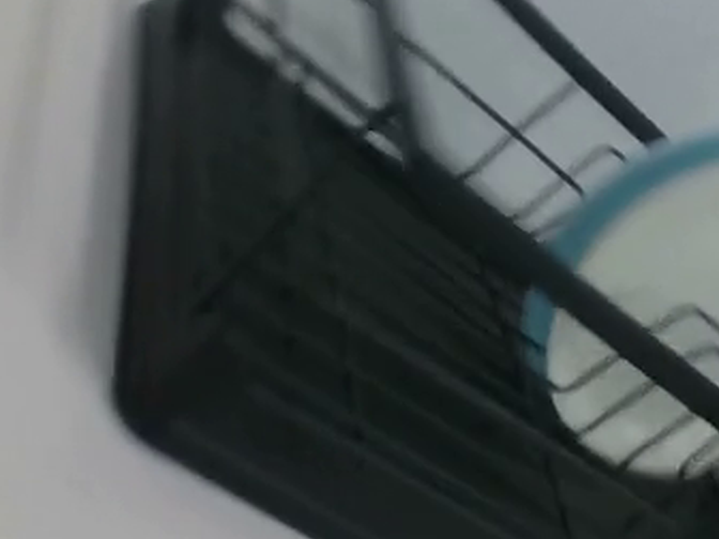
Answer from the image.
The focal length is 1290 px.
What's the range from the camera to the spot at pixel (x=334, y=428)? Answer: I'd say 43.0 cm.
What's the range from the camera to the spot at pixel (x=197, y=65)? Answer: I'd say 57.0 cm.
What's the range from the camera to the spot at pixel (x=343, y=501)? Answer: I'd say 44.0 cm.
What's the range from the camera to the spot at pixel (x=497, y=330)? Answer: I'd say 59.9 cm.
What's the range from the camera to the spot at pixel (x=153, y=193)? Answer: I'd say 48.7 cm.
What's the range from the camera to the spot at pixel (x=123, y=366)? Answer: I'd say 42.7 cm.
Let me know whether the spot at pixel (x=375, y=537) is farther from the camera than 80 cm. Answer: No.
